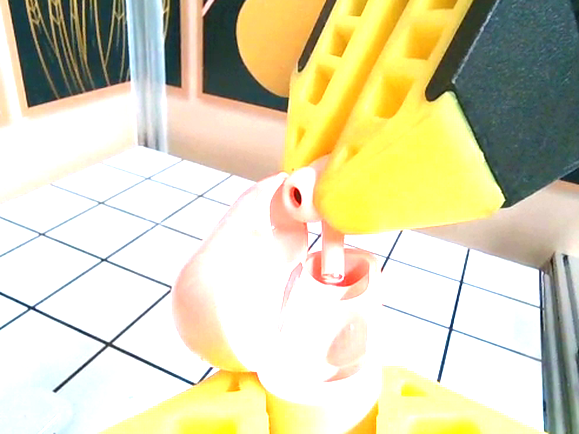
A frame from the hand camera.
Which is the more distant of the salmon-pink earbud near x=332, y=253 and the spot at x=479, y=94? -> The more distant is the salmon-pink earbud near x=332, y=253.
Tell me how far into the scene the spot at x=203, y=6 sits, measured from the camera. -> It's about 760 millimeters away.
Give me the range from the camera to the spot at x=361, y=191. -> Approximately 101 millimeters.
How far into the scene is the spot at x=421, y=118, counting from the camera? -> About 88 millimeters from the camera.
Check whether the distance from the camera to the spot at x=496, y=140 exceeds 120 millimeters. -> No
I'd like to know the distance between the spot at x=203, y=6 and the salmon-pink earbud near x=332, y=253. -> About 755 millimeters apart.
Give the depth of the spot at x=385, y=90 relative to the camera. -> The camera is 102 millimeters from the spot at x=385, y=90.
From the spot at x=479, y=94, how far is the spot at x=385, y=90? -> The distance is about 22 millimeters.
